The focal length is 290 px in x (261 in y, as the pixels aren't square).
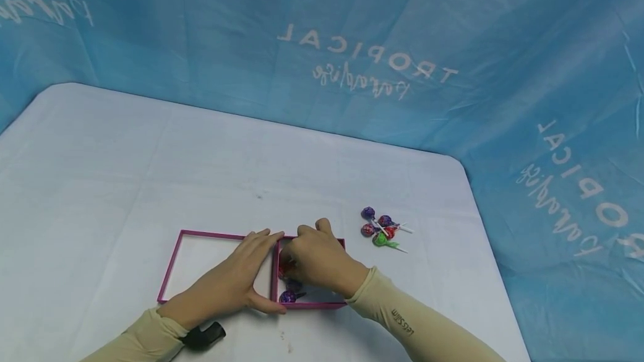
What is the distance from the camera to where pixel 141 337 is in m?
0.35

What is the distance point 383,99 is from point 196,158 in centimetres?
43.5

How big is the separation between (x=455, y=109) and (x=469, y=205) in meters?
0.26

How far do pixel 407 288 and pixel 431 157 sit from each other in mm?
412

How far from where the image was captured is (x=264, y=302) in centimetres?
42.1

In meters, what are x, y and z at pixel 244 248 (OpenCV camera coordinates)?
(-0.118, 0.114, 0.450)

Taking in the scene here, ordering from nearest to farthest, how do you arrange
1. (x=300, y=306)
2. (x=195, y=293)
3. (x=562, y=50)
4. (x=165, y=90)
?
1. (x=195, y=293)
2. (x=300, y=306)
3. (x=562, y=50)
4. (x=165, y=90)

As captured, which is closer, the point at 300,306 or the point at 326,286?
the point at 326,286

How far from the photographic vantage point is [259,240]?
18.13 inches

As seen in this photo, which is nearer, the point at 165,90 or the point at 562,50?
the point at 562,50

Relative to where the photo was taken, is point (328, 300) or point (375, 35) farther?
point (375, 35)

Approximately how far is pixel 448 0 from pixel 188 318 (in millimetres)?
662

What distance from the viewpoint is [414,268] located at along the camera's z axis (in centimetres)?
59.5

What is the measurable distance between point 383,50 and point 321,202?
1.183 feet

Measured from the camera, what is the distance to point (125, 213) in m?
0.49

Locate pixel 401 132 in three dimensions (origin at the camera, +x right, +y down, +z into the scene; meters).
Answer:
(0.209, -0.141, 0.765)

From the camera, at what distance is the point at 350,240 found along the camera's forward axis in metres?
0.59

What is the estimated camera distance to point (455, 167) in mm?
808

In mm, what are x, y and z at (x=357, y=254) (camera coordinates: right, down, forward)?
(69, 160, 577)

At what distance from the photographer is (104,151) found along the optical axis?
561 millimetres

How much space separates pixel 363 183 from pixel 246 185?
0.863ft

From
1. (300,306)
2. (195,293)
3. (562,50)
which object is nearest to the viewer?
(195,293)

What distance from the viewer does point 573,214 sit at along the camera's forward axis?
1.694 feet
